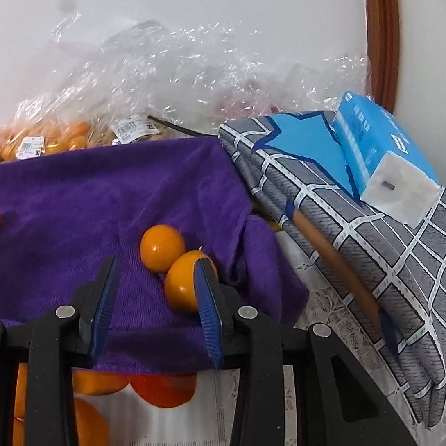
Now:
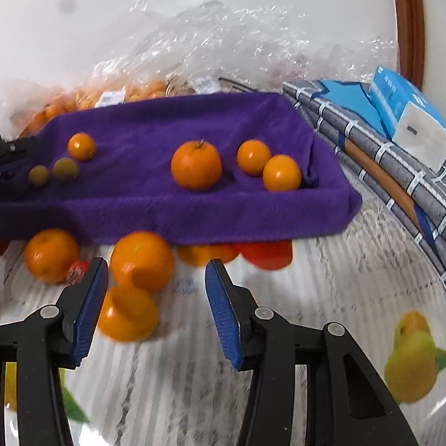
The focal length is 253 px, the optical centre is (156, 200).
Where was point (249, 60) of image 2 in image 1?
[187, 90]
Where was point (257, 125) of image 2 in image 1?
[185, 182]
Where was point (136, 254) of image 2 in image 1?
hidden
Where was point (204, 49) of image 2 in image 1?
[133, 81]
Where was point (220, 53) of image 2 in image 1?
[153, 83]
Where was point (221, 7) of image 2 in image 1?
[157, 28]
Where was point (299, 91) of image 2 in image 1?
[238, 139]
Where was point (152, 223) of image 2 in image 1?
hidden
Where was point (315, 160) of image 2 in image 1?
[245, 252]
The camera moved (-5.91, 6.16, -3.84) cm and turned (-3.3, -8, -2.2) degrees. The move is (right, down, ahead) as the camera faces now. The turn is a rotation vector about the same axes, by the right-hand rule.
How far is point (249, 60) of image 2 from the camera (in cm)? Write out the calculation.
Same point in image 1: (187, 90)
Lens distortion: too large to triangulate
Depth ≈ 35.2 cm
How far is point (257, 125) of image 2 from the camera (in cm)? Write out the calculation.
Same point in image 1: (185, 182)
Lens distortion: too large to triangulate
Depth ≈ 26.4 cm
